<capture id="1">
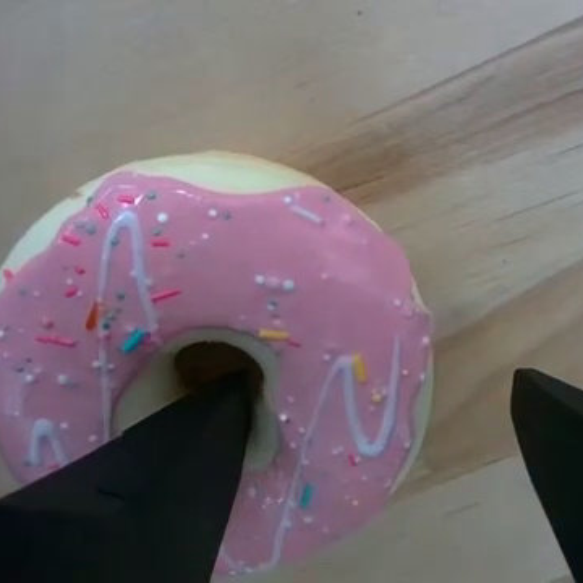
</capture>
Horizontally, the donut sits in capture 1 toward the left.
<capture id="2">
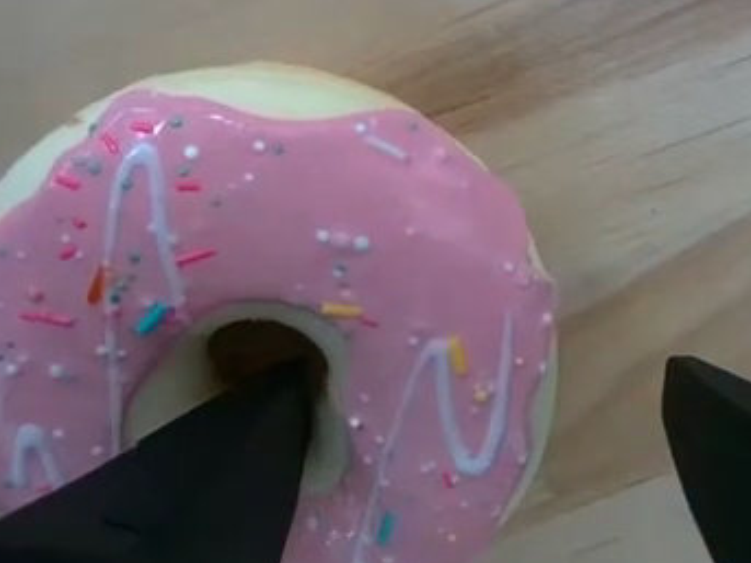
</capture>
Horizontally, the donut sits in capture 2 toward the left.
